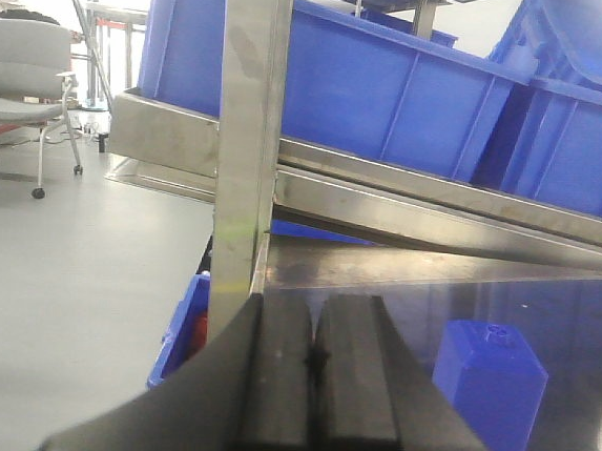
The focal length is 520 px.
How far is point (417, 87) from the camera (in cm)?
63.8
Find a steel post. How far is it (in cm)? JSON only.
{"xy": [248, 138], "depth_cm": 53.5}
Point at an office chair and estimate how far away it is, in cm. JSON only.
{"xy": [24, 80], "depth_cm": 271.8}
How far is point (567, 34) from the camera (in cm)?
89.4
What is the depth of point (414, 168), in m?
0.671
